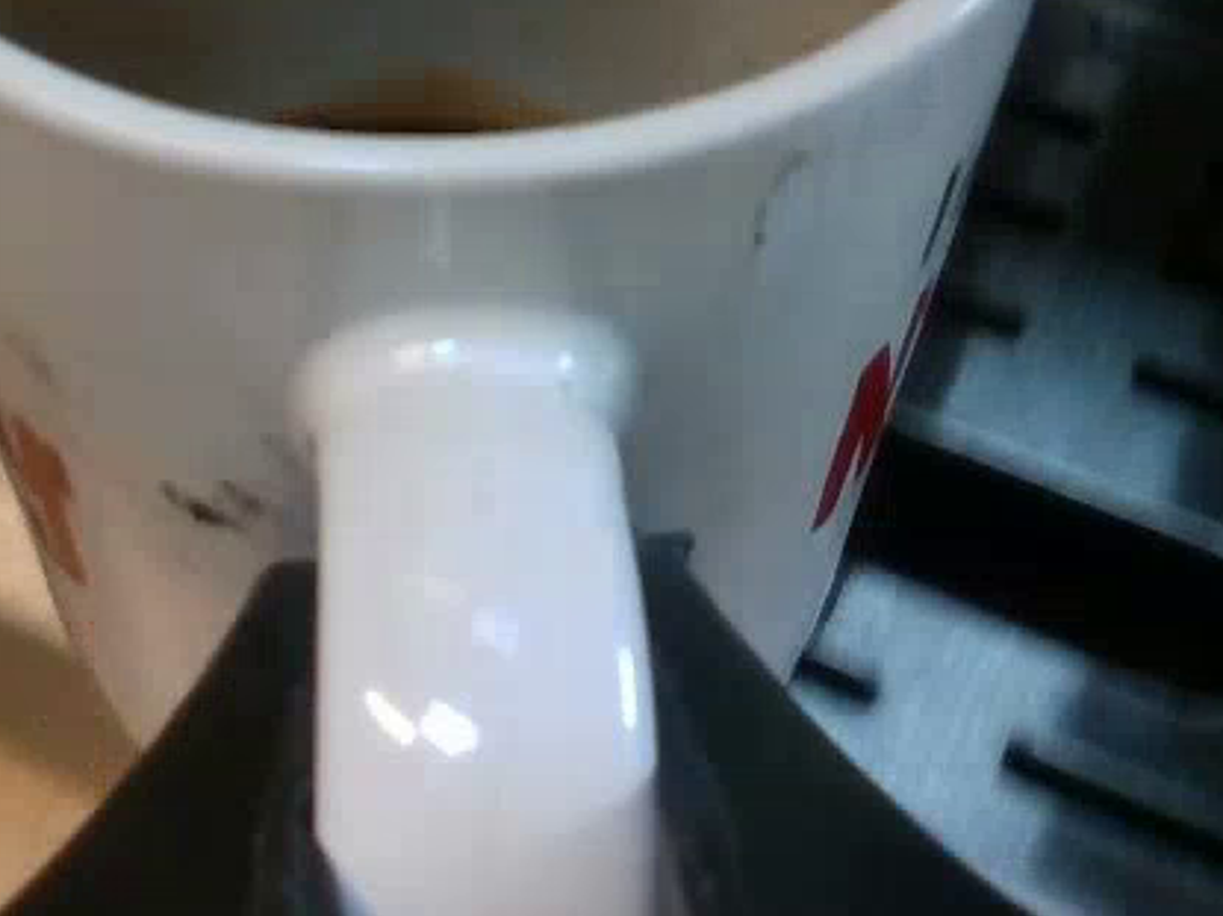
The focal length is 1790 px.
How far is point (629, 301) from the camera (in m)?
0.11
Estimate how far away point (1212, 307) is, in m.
0.20
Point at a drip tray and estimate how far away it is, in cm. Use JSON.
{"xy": [1088, 649], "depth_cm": 18.1}
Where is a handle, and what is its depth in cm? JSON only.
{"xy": [487, 687], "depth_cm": 8.8}
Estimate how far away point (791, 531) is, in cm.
14.1
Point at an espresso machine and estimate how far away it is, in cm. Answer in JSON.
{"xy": [1068, 723], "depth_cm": 17.3}
